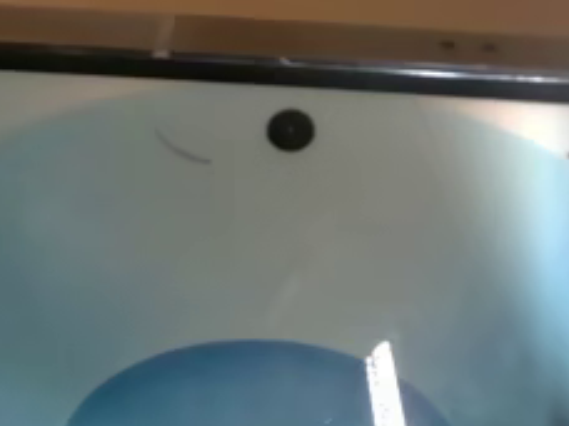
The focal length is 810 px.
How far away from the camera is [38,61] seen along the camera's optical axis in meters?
0.06

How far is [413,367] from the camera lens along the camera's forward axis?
79mm

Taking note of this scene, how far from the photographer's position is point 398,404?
3.20 inches

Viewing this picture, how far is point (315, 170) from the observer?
0.221 ft

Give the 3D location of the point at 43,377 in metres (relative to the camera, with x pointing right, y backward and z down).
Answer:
(-0.023, -0.077, 0.016)

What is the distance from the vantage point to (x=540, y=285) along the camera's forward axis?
0.07 m

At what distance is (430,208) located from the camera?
0.07m

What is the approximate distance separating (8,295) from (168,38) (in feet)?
0.09

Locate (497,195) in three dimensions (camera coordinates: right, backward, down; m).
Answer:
(0.018, -0.069, -0.001)

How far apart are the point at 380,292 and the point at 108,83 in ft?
0.10

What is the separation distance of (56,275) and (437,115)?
36 millimetres

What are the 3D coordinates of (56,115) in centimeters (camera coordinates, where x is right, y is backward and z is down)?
(-1.8, -6.4, -0.8)

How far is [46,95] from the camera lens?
0.209ft

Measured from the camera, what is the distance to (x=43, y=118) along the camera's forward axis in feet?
0.21

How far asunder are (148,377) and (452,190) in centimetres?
3.4

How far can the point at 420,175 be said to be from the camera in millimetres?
68
